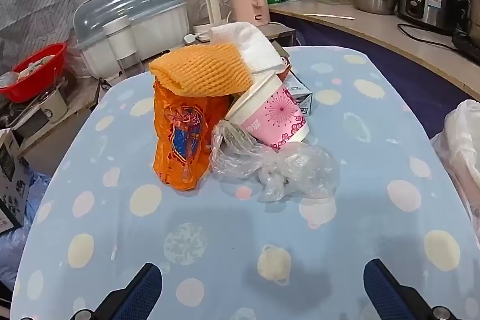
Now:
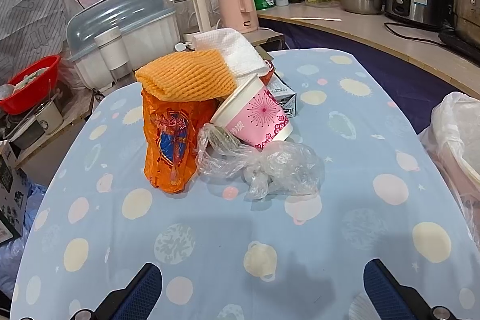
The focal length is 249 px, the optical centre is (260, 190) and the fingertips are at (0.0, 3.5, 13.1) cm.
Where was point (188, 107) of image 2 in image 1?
[202, 103]
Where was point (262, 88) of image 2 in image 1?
[281, 86]
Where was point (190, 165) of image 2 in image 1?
[202, 162]
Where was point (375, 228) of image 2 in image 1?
[387, 234]
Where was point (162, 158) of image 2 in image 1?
[175, 155]
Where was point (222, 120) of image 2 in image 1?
[238, 118]
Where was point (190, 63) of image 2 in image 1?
[207, 57]
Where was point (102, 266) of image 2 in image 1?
[108, 264]
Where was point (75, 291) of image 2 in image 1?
[79, 288]
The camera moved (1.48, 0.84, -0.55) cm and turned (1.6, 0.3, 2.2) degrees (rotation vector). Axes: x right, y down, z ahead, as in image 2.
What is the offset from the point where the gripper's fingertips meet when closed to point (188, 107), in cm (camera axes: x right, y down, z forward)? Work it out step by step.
In image 1: (202, 103)
Lens distortion: too large to triangulate
Depth ≈ 29.3 cm
Right of the camera ≈ -9.2 cm
Down from the camera ≈ -10.4 cm
From the fingertips = (right, down, depth) - fingertips = (-9.2, -10.4, 29.3) - (0.0, 3.5, 13.1) = (-9.2, -13.9, 16.2) cm
Is that point where the fingertips would close? no
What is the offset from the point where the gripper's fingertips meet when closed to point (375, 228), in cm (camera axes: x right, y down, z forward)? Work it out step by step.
In image 1: (387, 234)
Lens distortion: too large to triangulate
Depth ≈ 24.4 cm
Right of the camera ≈ 12.3 cm
Down from the camera ≈ 4.1 cm
From the fingertips = (right, down, depth) - fingertips = (12.3, 4.1, 24.4) - (0.0, 3.5, 13.1) = (12.3, 0.6, 11.3) cm
Is that point where the fingertips would close? no
